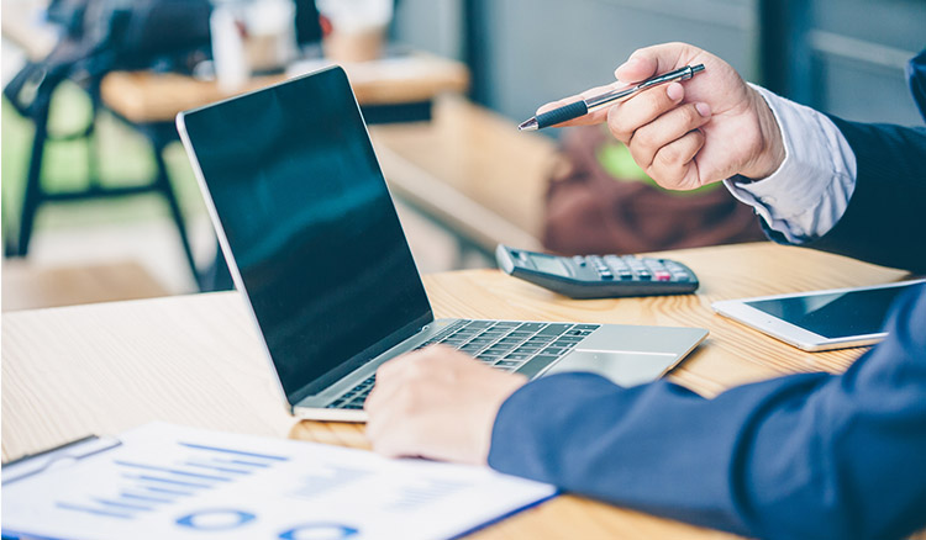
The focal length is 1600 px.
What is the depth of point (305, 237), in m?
0.98
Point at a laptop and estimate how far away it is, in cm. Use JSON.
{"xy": [358, 259], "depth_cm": 101.8}
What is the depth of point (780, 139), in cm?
116.1
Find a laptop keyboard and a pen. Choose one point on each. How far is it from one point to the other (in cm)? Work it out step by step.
Laptop keyboard: at (493, 347), depth ≈ 102.1 cm
Pen: at (604, 99), depth ≈ 111.8 cm
Offset across the image ≈ 18.6 cm
Depth offset = 111.8 - 102.1 = 9.7 cm
Total distance = √(offset across the image² + depth offset²) = √(18.6² + 9.7²) = 21.0 cm
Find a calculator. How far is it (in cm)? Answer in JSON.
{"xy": [599, 274], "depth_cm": 115.2}
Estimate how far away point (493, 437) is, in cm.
85.9
